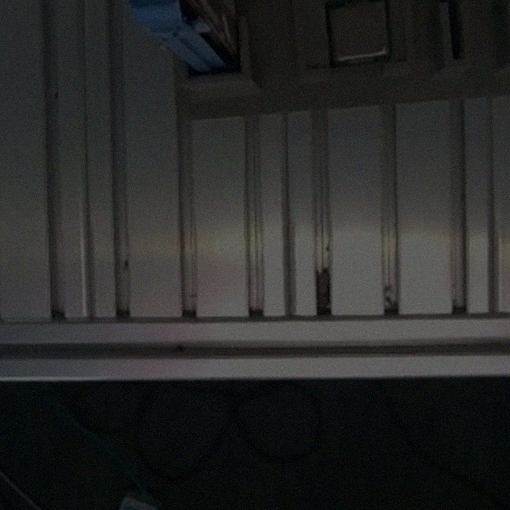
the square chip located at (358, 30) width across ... 3 cm
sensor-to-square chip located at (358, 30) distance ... 36 cm
